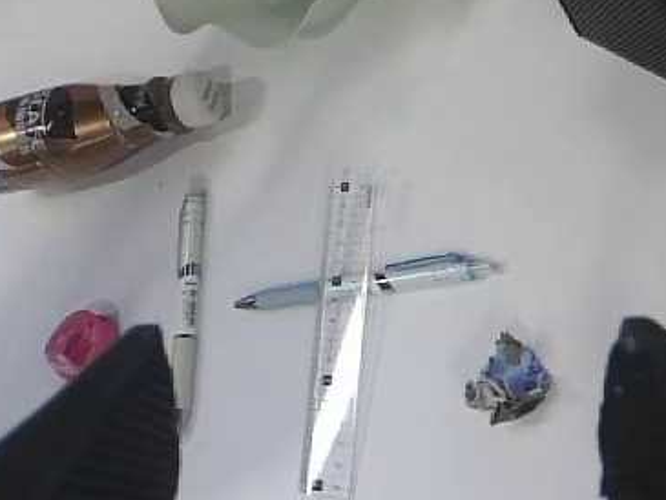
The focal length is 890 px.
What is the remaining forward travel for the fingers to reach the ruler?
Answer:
That'd be 27.3 cm.
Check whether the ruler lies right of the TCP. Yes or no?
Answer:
no
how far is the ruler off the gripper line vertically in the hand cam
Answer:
21.8 cm down.
